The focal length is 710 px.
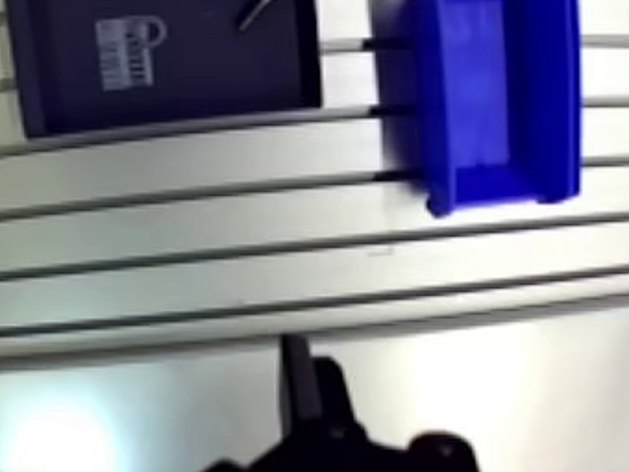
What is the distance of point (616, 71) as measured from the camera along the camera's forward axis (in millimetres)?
532

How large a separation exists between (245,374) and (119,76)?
256 mm

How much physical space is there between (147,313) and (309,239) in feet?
0.464

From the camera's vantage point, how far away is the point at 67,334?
0.550m

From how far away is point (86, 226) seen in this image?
521 millimetres

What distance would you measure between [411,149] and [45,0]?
290mm

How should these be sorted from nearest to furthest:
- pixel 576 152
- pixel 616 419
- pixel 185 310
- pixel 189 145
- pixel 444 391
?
pixel 576 152, pixel 189 145, pixel 185 310, pixel 444 391, pixel 616 419

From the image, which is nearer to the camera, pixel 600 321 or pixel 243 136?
pixel 243 136

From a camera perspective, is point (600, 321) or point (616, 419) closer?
point (600, 321)

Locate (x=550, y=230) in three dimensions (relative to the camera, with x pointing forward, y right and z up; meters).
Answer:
(0.572, 0.198, 0.006)

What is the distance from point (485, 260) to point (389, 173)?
0.362 ft

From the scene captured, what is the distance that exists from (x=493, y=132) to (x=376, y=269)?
0.142 m

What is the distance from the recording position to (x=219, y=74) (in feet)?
1.608

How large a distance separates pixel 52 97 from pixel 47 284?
0.152m

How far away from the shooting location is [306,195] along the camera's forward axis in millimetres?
535

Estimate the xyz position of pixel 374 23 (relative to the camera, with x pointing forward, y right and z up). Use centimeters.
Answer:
(49.8, 4.6, 15.4)

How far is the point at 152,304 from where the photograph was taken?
1.798 ft

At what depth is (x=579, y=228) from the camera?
57.6cm

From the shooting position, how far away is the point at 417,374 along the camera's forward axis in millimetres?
590

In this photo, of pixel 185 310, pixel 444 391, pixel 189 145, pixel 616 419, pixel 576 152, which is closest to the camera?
pixel 576 152

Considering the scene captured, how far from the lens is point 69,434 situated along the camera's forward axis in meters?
0.568

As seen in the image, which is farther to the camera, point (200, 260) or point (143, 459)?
point (143, 459)

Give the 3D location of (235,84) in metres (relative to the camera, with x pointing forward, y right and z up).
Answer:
(0.494, -0.055, 0.108)
